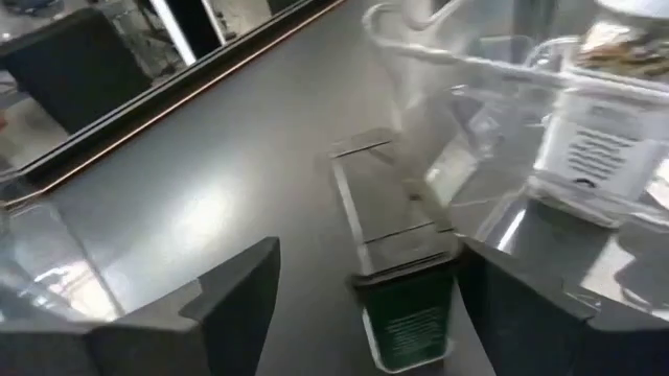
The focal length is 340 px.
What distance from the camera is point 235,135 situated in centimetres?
29.0

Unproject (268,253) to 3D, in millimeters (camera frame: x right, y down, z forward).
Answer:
(-19, 17, 91)

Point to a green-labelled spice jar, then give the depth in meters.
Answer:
[407,309], 0.097 meters

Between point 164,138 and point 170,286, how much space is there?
0.167 meters

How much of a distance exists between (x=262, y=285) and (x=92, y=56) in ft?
8.263

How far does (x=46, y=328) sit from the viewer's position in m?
0.035

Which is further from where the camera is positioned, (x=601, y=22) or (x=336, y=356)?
(x=336, y=356)

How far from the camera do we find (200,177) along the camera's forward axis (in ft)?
0.861

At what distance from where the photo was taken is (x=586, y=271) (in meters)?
0.154

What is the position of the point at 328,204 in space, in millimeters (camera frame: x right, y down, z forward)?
(-6, 8, 216)

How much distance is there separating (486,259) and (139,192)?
0.264 m

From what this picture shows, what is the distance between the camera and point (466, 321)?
152mm

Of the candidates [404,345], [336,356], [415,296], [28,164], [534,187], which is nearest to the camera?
[415,296]

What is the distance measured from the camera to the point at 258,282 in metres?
0.085

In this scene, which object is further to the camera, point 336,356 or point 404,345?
point 336,356

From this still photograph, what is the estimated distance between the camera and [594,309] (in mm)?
61

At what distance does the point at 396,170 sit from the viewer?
11.0cm

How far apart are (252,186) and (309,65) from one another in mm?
169
